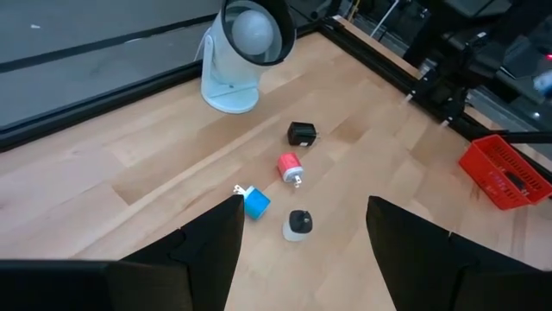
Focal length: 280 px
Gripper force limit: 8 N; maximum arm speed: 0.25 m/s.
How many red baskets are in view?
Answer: One.
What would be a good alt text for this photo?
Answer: A robot gripper reaches over a wooden table with a few small colourful objects, a white lamp and a red basket.
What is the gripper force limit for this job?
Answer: 8 N
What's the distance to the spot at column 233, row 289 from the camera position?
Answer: 31.8 centimeters
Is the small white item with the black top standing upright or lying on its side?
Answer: It is standing upright.
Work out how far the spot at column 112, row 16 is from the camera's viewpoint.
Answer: 192.4 centimeters
